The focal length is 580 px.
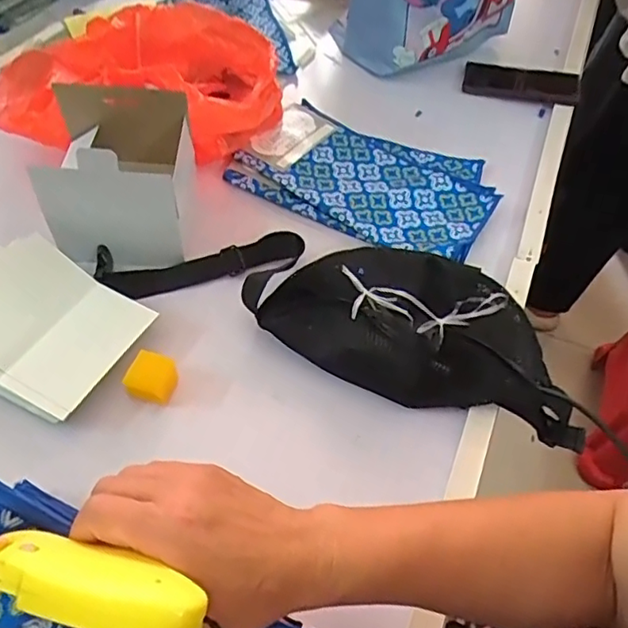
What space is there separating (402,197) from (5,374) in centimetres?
45.0

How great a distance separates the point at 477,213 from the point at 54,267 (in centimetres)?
45.8

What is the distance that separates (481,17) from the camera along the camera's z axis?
847 millimetres

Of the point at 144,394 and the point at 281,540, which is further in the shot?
the point at 144,394

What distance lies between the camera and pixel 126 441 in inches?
20.17

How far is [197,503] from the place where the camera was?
0.296 m

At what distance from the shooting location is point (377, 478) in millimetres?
519

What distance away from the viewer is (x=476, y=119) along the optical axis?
862 millimetres

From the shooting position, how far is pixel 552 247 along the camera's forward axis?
1.564m

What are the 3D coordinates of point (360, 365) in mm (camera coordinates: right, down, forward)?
(42, 47, 530)

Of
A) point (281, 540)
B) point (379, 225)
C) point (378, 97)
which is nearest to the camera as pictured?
point (281, 540)

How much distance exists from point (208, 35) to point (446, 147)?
414 millimetres

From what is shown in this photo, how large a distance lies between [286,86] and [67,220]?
1.348ft

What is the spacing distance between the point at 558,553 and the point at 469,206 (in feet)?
1.443

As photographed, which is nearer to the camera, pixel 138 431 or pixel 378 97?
pixel 138 431

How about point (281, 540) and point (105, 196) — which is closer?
point (281, 540)

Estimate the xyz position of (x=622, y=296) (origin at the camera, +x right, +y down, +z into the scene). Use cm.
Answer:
(75.9, -4.4, 143.5)

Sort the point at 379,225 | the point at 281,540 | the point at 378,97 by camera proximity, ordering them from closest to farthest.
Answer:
the point at 281,540 → the point at 379,225 → the point at 378,97

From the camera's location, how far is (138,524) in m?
0.281

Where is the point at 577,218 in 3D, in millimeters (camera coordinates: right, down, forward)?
(656, -238, 1453)

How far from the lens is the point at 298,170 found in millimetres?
689

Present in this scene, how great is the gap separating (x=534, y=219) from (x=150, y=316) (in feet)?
1.451

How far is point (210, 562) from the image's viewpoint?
28.2 centimetres
